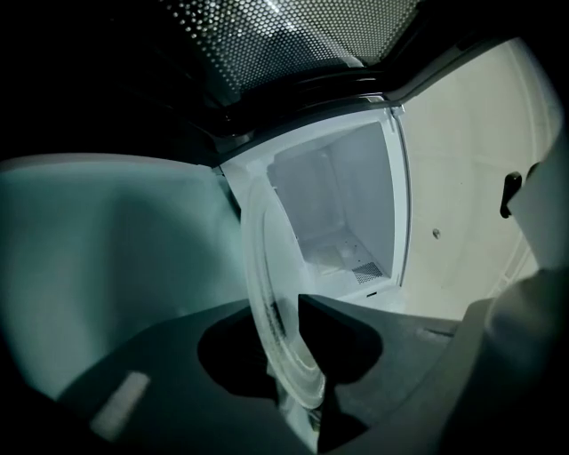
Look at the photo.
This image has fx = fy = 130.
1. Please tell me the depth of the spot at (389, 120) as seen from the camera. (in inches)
4.5 inches
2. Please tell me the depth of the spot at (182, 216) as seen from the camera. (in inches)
3.7 inches
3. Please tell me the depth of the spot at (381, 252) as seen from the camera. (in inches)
9.5 inches
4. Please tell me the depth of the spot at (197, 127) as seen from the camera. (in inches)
2.6 inches
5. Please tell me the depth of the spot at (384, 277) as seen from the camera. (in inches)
9.1 inches
